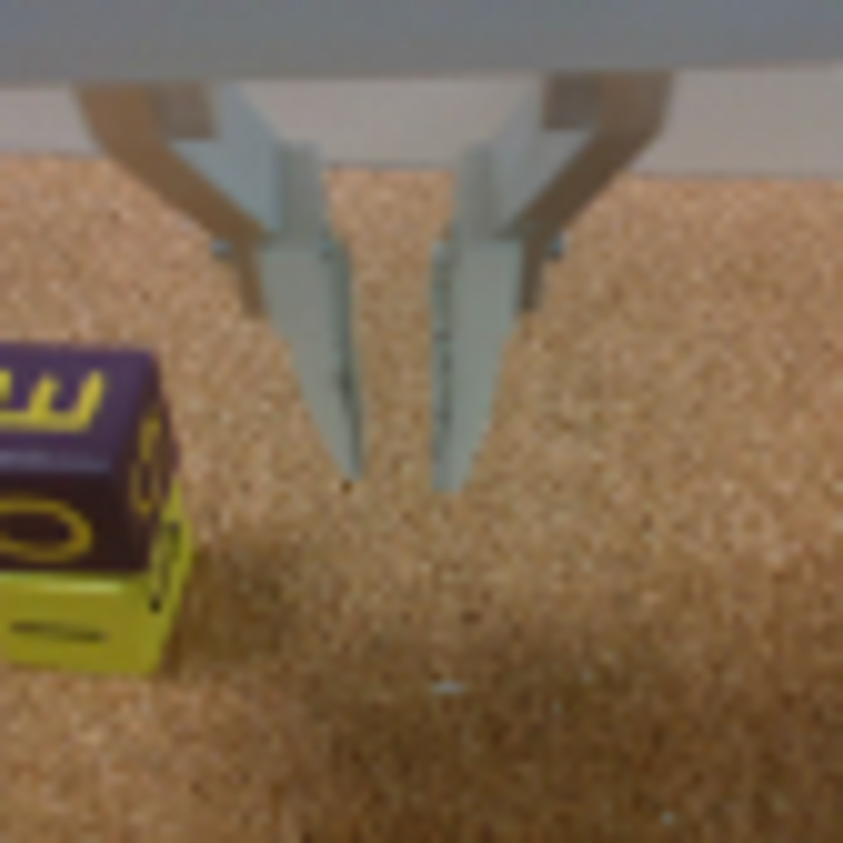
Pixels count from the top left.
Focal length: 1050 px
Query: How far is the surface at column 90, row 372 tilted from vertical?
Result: 87 degrees
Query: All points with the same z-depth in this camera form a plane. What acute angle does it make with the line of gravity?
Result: 46 degrees
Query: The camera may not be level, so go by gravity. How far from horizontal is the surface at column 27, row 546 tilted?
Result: 90 degrees
